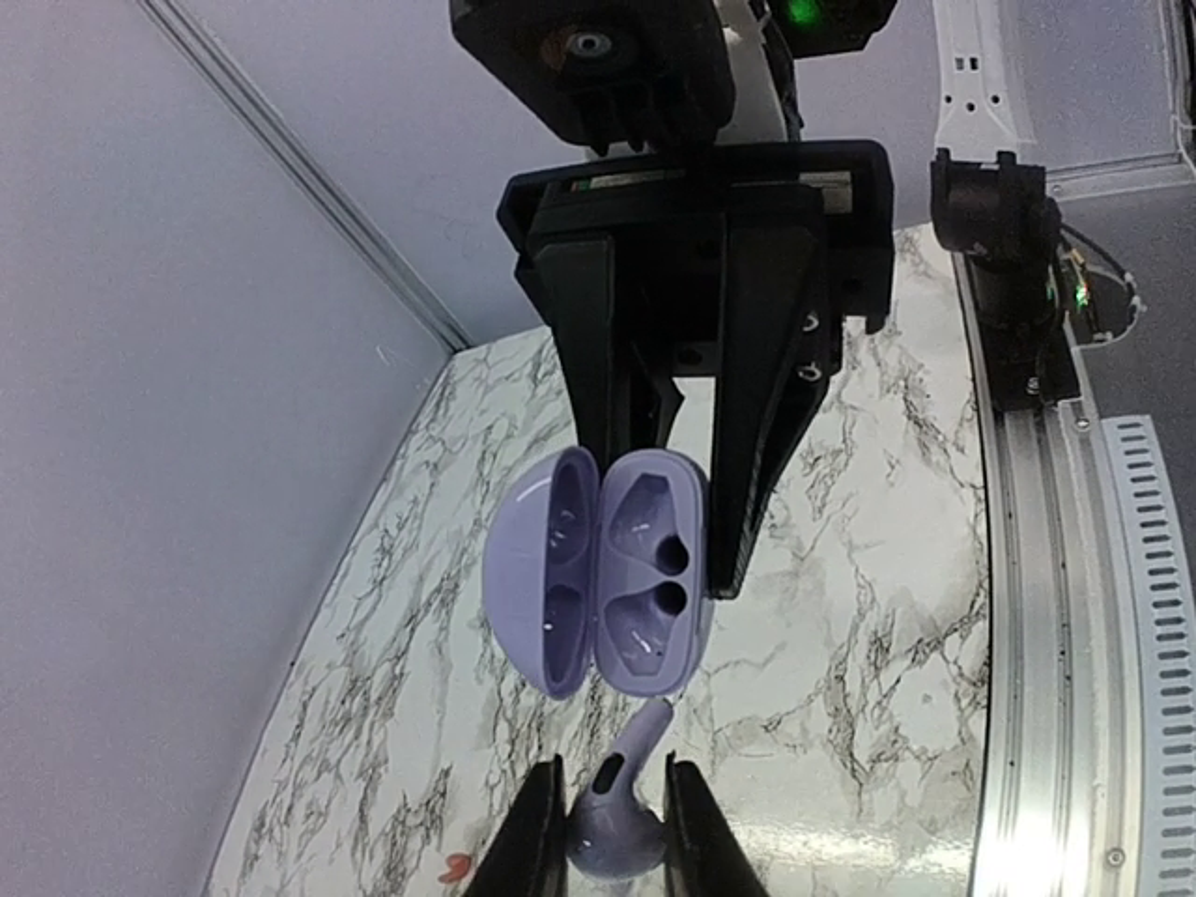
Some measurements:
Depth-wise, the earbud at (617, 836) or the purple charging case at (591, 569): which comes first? Pretty sure it's the earbud.
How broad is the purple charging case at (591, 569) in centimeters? Something like 4.0 centimetres.
